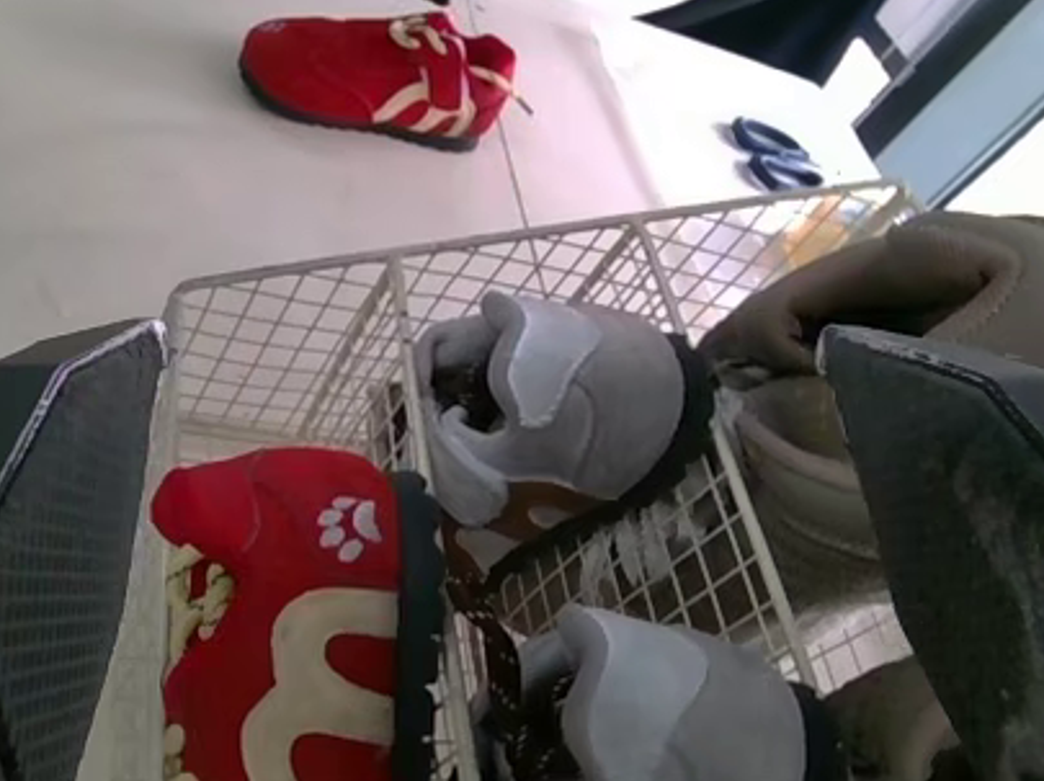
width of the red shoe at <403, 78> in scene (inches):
2.5
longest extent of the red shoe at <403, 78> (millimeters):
162
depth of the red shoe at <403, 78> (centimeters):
58.7
